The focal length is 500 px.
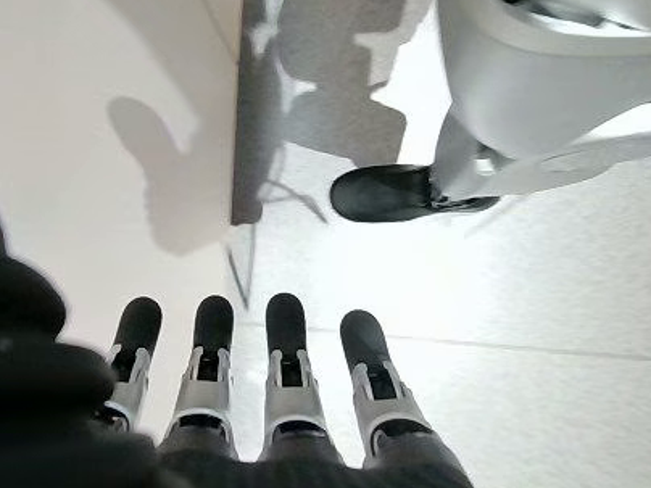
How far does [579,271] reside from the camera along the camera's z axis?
2.085 ft

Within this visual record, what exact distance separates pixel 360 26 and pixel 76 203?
19.24 inches

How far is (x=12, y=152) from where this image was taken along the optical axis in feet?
0.521

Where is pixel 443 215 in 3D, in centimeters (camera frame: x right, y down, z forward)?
(13.3, -3.5, 62.2)

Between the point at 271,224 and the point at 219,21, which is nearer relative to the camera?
the point at 219,21

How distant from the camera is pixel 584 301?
2.089 feet

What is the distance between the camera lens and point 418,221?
620 mm

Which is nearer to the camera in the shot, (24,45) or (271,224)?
(24,45)

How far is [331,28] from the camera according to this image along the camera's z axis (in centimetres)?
60.3

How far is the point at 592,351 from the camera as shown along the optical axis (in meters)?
0.639

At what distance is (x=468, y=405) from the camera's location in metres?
0.627

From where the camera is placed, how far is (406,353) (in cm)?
62.1

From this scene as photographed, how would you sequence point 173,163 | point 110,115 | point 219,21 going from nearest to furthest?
point 110,115 < point 173,163 < point 219,21

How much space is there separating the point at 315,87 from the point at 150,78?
0.344 meters

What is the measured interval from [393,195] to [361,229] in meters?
0.057

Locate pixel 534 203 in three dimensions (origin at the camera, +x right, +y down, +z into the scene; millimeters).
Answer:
(229, -48, 629)

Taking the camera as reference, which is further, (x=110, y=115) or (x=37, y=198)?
(x=110, y=115)

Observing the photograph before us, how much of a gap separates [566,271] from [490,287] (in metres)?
0.082

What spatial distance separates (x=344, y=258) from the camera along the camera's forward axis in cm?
61.1

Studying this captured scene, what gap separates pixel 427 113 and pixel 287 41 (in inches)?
7.31

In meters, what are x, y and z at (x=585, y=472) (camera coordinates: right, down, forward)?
(0.272, 0.245, 0.640)

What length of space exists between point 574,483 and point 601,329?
0.170 meters

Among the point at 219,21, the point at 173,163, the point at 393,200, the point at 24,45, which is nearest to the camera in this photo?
the point at 24,45
